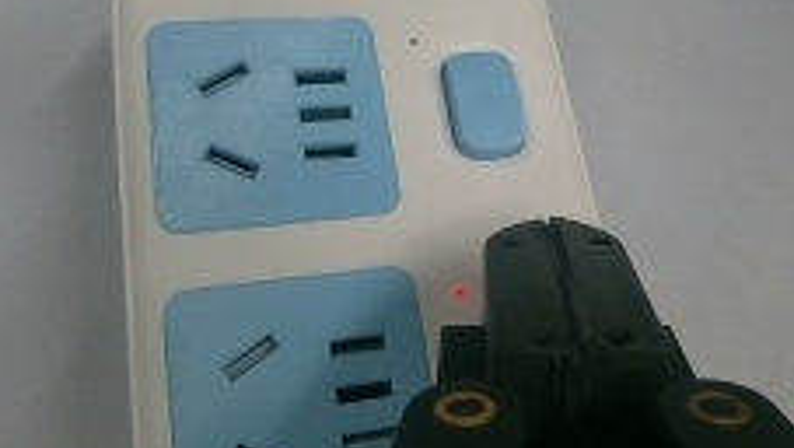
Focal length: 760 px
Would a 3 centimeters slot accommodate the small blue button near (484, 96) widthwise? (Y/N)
Y
